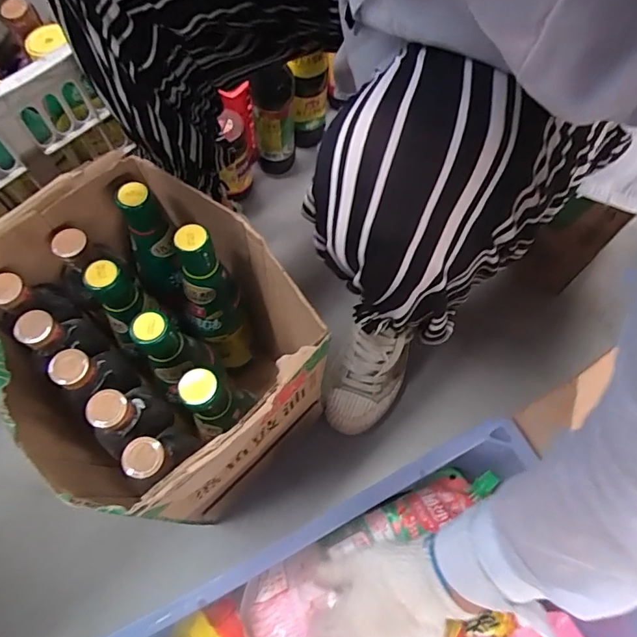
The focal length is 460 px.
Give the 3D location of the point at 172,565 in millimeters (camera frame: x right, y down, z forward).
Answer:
(-176, 299, 531)

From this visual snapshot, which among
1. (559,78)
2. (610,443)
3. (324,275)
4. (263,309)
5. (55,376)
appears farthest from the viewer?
(324,275)

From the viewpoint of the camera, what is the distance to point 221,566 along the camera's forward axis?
0.547 m

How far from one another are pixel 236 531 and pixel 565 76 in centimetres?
56.5

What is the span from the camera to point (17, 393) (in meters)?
0.358

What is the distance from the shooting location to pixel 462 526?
322 millimetres

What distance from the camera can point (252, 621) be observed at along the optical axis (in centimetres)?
44.5

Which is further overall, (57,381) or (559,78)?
(57,381)

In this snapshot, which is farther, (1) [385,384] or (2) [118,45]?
(1) [385,384]

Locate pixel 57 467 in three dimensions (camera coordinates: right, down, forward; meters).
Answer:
(-0.207, 0.119, 0.355)

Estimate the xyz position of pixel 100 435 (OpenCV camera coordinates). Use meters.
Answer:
(-0.192, 0.105, 0.396)

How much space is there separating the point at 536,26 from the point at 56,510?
0.677 m

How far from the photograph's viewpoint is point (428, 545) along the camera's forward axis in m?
0.344

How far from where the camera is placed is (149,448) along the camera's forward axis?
34.8cm

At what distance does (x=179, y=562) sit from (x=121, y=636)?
0.610 ft

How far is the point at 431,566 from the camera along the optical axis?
1.093ft

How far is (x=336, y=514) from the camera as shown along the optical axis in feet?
1.321

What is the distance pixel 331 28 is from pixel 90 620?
660 millimetres

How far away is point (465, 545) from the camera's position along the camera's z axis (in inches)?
12.27

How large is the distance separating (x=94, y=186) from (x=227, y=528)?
1.370 ft

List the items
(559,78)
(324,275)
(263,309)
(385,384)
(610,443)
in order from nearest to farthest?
(559,78) → (610,443) → (263,309) → (385,384) → (324,275)

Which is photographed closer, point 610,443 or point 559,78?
point 559,78

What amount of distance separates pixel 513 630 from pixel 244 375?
41.6cm
